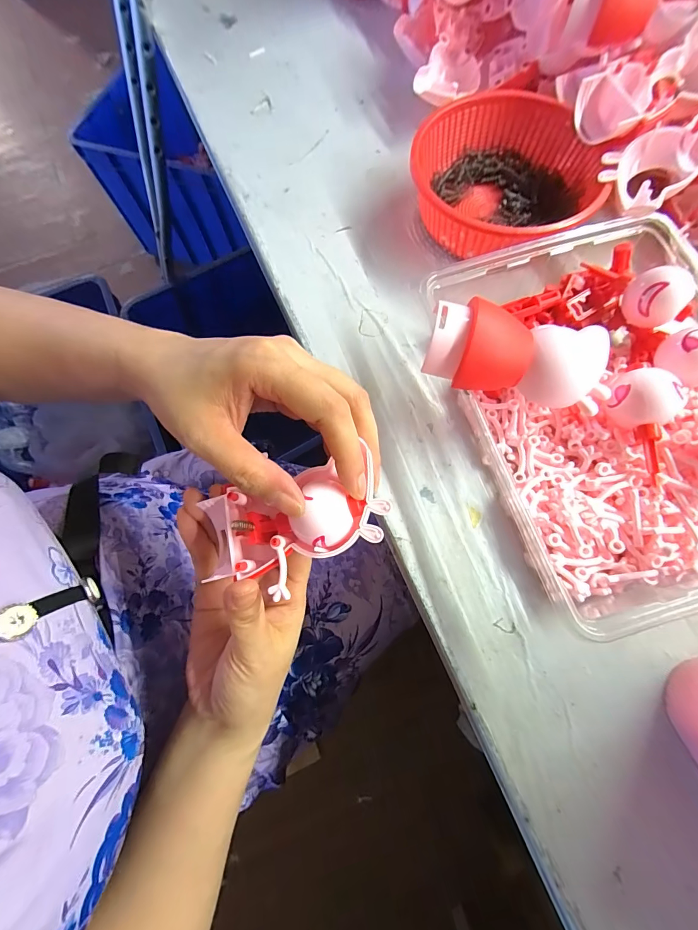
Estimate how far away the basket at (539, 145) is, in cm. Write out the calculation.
Opposite edges: (418, 204), (602, 150)
Actual size ≈ 14.5 cm
Size in the image = sqrt((602 - 418)^2 + (204 - 150)^2) = 192 px
Focal length ≈ 380 px
Depth = focal length * actual size / size in the image = 380 * 14.5 / 192 = 28.7 cm
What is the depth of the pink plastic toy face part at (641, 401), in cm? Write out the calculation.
Opposite edges: (605, 401), (687, 401)
Actual size ≈ 4.5 cm
Size in the image = 687 - 605 = 82 px
Depth = focal length * actual size / size in the image = 380 * 4.5 / 82 = 20.9 cm
